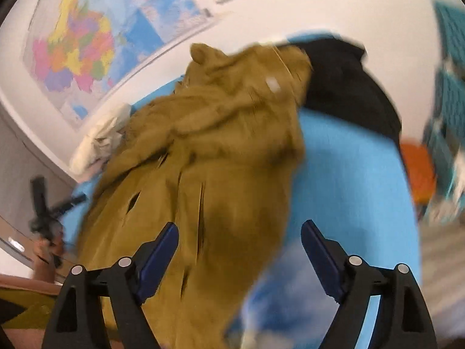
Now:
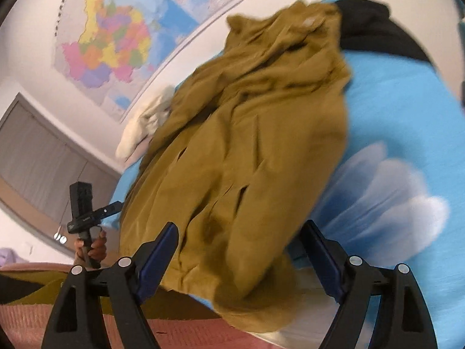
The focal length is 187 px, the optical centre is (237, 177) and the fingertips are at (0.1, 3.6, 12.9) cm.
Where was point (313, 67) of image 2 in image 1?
[266, 142]
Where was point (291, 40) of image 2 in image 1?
[248, 104]
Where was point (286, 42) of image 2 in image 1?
[243, 106]
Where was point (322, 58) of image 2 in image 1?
[278, 132]
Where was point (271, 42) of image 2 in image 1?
[231, 91]
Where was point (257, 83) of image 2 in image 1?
[207, 146]
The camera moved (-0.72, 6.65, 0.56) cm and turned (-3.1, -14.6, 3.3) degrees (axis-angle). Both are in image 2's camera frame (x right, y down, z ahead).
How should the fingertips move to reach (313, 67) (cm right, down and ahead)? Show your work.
Match in image 1: (266, 142)
Lens distortion: too large to triangulate
Estimated depth ≈ 15.4 cm
Right of the camera ≈ 7.7 cm
Down from the camera ≈ -11.0 cm
From the fingertips = (right, down, depth) − fingertips = (7.7, -11.0, 15.4) − (0.1, 3.6, 12.9) = (7.6, -14.6, 2.5) cm
If I closed now, would that point be between the fingertips? no
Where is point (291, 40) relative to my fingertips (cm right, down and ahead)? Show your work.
Match in image 1: (248, 104)
Lens distortion: too large to triangulate
Estimated depth ≈ 18.1 cm
Right of the camera ≈ 6.8 cm
Down from the camera ≈ -17.1 cm
From the fingertips = (right, down, depth) − fingertips = (6.8, -17.1, 18.1) − (0.1, 3.6, 12.9) = (6.7, -20.7, 5.2) cm
If I closed now, would that point be between the fingertips? no
